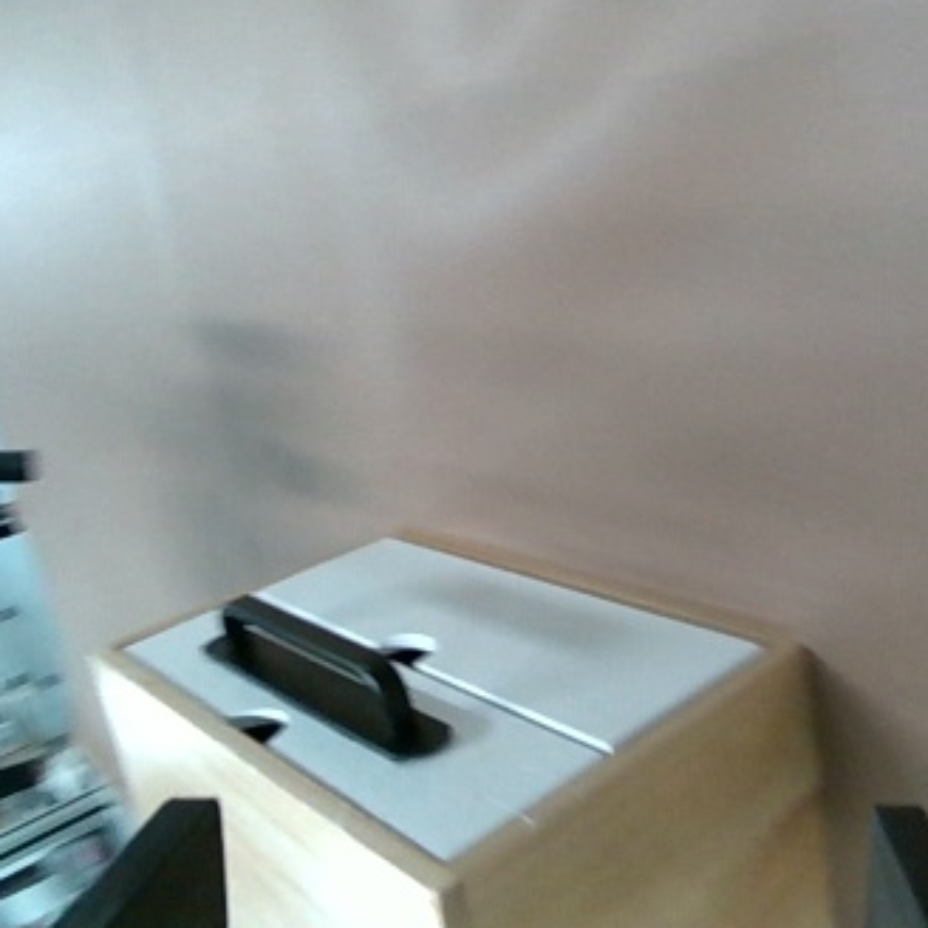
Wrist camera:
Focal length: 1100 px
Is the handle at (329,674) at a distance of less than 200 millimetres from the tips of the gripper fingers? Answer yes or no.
no
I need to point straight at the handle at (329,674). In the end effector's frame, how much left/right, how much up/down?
120 millimetres to the left and 87 millimetres down
